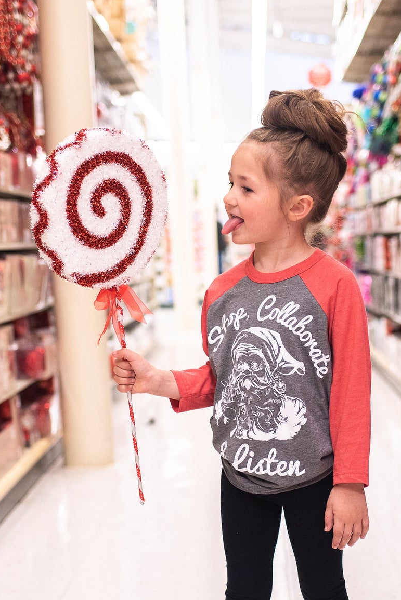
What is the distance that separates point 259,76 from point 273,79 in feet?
7.36

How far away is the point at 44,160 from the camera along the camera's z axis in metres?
1.59

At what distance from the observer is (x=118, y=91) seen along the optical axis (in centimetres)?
709

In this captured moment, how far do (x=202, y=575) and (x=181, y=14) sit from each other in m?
8.78

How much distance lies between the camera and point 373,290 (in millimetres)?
7033

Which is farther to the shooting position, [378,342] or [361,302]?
[378,342]

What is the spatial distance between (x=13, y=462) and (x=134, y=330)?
12.2 feet

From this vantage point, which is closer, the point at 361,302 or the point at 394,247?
the point at 361,302

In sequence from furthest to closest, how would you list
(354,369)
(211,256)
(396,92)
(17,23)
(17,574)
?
(211,256) > (396,92) > (17,23) > (17,574) > (354,369)

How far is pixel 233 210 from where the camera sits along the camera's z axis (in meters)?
1.53

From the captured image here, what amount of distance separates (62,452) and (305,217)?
9.90 ft

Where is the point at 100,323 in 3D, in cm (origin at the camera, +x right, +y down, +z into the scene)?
(-48, 12, 398)

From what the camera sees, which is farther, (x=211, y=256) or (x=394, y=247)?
(x=211, y=256)

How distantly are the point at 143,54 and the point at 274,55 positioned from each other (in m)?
14.6

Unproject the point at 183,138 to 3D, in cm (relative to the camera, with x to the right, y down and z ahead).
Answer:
(-20, -200, 1030)

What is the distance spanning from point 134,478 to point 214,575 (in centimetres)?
124

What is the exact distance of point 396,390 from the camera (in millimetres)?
5746

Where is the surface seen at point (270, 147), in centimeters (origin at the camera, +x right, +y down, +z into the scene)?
(13, -28, 151)

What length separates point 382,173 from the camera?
6.43 meters

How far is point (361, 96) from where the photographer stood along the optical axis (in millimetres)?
7662

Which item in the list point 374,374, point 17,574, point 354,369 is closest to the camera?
point 354,369

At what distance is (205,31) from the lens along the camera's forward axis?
45.6 ft

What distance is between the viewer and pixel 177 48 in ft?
32.4
